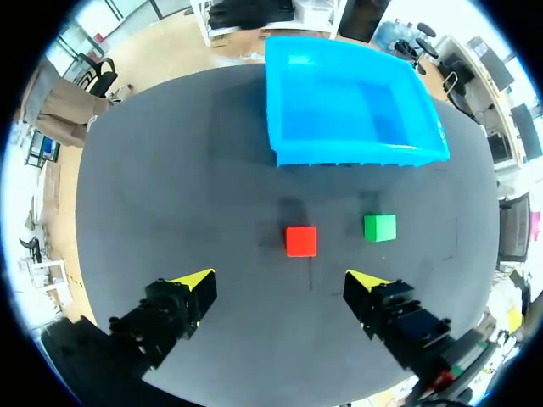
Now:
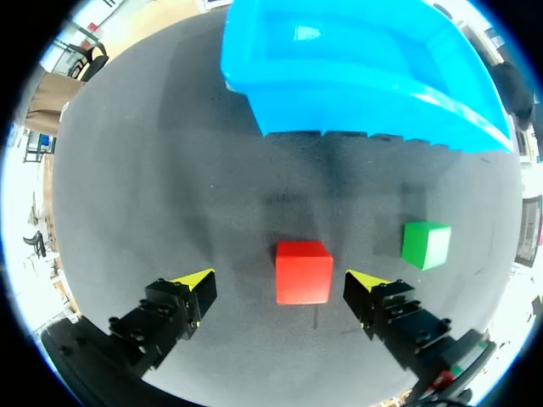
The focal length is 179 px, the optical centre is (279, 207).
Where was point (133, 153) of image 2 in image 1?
[186, 169]
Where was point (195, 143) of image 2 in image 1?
[235, 168]
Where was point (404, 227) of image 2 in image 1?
[364, 218]
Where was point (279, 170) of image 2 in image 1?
[286, 185]
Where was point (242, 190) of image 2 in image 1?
[265, 196]
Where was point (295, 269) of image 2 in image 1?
[297, 234]
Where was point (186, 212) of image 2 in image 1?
[229, 209]
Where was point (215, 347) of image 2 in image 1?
[237, 313]
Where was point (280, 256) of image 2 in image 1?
[289, 227]
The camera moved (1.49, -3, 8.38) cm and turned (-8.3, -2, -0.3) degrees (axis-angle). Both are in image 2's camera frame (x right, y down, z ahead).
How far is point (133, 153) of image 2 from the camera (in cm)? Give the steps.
Match in image 1: (186, 169)
Lens distortion: too large to triangulate
Depth by eye ≈ 10.9 cm
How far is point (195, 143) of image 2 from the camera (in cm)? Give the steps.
Match in image 1: (235, 168)
Lens distortion: too large to triangulate
Depth by eye ≈ 10.9 cm
